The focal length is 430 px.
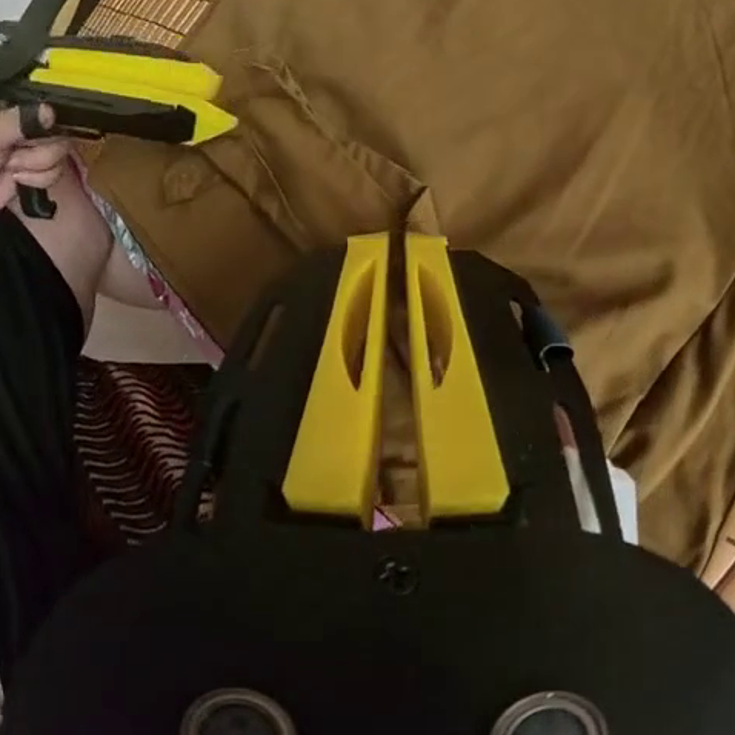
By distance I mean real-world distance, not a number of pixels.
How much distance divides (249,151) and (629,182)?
208 millimetres

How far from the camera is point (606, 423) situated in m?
0.153

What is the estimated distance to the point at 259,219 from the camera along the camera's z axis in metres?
0.227

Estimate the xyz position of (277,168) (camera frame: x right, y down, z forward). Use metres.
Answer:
(-0.052, -0.108, 0.219)

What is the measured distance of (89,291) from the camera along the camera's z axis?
0.424m

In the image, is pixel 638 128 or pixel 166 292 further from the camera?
pixel 166 292

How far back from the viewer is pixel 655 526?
14.8 cm

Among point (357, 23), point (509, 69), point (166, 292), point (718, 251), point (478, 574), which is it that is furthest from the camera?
point (166, 292)

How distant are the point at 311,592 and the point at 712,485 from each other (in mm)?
164

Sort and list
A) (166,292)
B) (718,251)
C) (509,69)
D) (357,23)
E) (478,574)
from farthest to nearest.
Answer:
(166,292), (357,23), (509,69), (718,251), (478,574)

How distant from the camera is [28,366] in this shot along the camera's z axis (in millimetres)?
311

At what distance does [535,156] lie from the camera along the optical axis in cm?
16.2

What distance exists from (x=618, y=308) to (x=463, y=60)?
14.3 centimetres

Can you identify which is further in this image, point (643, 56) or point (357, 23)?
point (357, 23)

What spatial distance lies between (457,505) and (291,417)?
0.031m

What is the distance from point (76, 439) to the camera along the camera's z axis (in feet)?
1.117

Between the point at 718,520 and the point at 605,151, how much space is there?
0.529 ft

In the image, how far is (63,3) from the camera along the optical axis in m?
0.376

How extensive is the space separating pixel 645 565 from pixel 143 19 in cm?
54.6

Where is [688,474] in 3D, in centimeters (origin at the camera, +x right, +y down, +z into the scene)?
(12.2, 5.0, 14.2)

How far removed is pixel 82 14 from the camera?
1.301ft

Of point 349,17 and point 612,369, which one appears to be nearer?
point 612,369

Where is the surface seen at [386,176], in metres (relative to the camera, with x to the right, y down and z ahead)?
(0.009, -0.090, 0.190)
